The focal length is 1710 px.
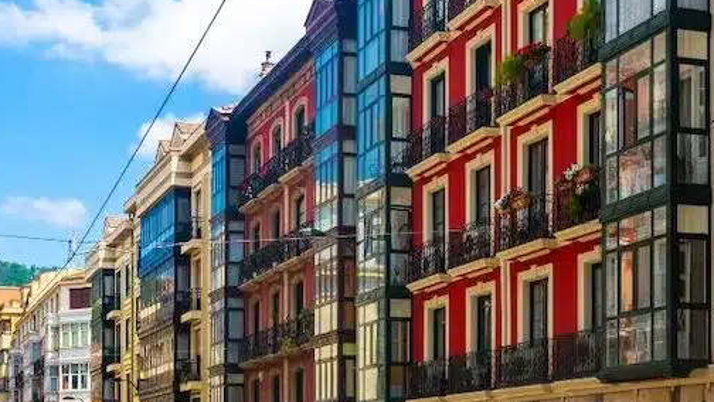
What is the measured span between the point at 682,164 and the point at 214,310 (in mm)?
35451

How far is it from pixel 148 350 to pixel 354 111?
2904 centimetres

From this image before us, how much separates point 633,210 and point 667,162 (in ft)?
4.73

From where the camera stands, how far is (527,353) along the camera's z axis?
35.4 m

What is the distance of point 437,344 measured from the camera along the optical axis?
136ft

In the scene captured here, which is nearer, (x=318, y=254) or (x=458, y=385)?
(x=458, y=385)

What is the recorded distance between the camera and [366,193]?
4501cm

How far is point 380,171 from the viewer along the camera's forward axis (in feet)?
144

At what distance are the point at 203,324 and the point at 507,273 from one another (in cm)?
2967

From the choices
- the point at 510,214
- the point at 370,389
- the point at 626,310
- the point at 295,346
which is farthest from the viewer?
the point at 295,346

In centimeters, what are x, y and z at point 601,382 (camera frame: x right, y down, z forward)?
(448, 333, 3144)

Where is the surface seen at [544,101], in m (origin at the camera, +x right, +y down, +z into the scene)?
(3.78, -2.01, 34.49)

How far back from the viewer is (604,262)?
3077 cm

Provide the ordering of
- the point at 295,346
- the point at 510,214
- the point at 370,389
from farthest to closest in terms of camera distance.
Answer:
1. the point at 295,346
2. the point at 370,389
3. the point at 510,214

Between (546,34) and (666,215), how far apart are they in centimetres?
818

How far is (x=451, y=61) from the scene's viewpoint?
40796mm

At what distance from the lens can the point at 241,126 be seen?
61.4m

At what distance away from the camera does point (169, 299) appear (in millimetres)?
68611

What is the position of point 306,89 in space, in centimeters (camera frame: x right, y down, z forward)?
(-158, -350, 5376)

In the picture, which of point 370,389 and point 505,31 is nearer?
point 505,31

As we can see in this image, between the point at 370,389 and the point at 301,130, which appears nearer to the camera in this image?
the point at 370,389

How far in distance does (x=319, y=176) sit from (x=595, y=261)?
1855cm

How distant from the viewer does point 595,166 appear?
107ft
